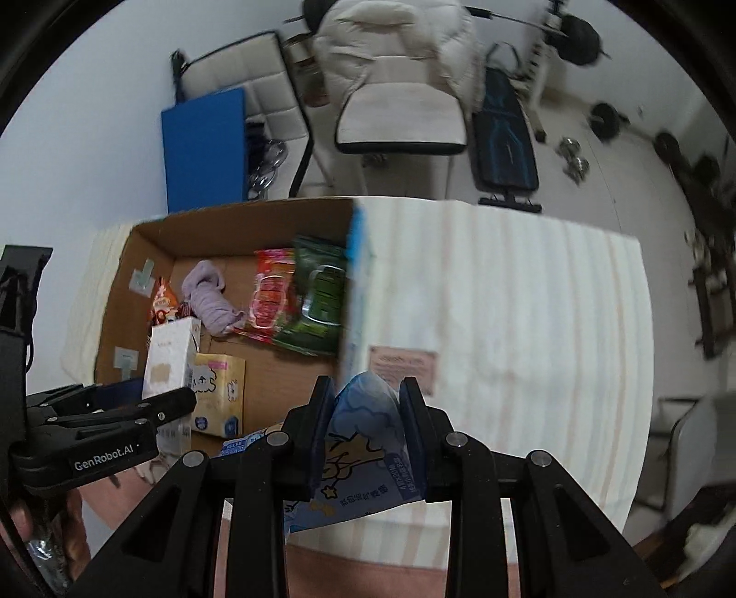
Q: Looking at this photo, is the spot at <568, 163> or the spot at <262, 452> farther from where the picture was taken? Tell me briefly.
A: The spot at <568, 163> is deeper.
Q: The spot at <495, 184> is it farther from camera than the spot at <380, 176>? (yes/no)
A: No
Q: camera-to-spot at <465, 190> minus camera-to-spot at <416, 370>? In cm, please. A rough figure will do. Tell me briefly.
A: Roughly 84 cm farther from the camera.
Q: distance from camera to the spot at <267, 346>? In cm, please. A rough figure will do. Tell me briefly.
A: Its depth is about 32 cm.
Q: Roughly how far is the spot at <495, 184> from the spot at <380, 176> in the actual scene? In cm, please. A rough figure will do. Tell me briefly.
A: About 53 cm.
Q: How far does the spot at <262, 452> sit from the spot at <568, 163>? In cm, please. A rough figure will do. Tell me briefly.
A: 170 cm or so.
